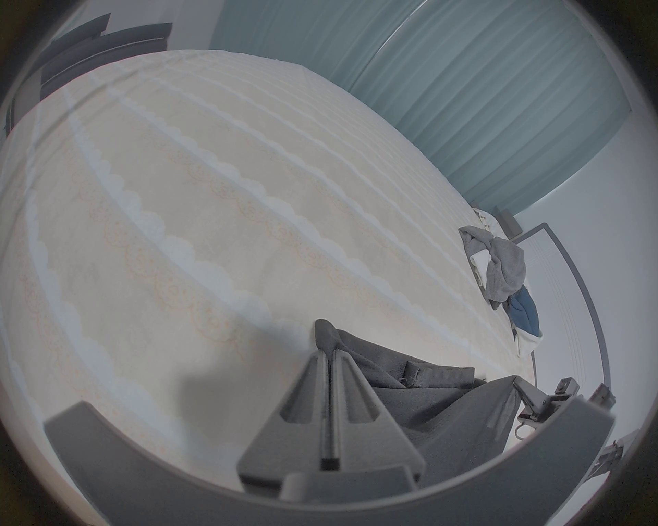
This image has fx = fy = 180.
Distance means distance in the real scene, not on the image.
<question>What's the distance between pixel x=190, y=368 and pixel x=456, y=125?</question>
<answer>Approx. 159cm.</answer>
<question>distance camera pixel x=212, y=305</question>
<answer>Approx. 9cm.</answer>
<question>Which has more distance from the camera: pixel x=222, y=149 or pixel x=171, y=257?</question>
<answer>Pixel x=222, y=149.</answer>
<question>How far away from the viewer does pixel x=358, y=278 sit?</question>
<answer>Approx. 15cm.</answer>
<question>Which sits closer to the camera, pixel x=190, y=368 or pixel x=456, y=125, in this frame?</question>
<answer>Pixel x=190, y=368.</answer>
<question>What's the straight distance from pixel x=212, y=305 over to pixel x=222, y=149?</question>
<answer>Approx. 15cm.</answer>
